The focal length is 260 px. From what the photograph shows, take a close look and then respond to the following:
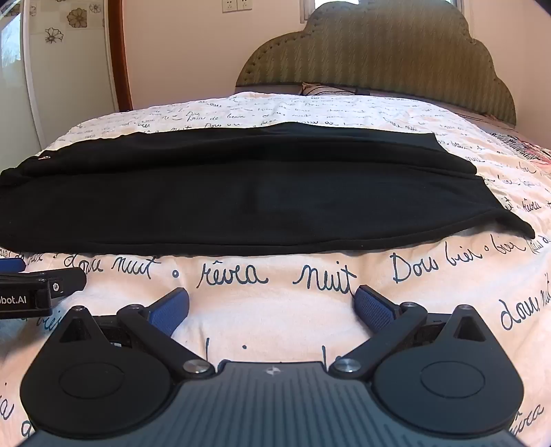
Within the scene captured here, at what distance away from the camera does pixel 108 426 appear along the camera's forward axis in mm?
33

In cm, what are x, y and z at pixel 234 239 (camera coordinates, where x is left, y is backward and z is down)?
(2.9, -17.6, 0.2)

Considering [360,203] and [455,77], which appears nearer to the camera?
[360,203]

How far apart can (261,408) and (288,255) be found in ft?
0.412

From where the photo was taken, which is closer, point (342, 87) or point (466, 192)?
point (466, 192)

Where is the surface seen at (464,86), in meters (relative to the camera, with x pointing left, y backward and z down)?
(-1.330, -1.241, -1.059)

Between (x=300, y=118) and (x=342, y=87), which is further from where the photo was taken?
(x=342, y=87)

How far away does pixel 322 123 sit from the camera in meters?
0.379

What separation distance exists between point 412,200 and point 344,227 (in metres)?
0.087

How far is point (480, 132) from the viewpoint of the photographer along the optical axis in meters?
0.441

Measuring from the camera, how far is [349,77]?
1.287 metres

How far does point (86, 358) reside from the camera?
52 millimetres

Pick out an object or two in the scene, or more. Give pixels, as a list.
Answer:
- pillow (324, 90)

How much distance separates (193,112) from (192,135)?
20.8 centimetres

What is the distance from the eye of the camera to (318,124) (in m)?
0.374

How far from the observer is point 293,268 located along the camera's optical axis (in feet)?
0.525

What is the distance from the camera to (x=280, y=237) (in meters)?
0.176

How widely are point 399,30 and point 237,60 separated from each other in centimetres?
101.8
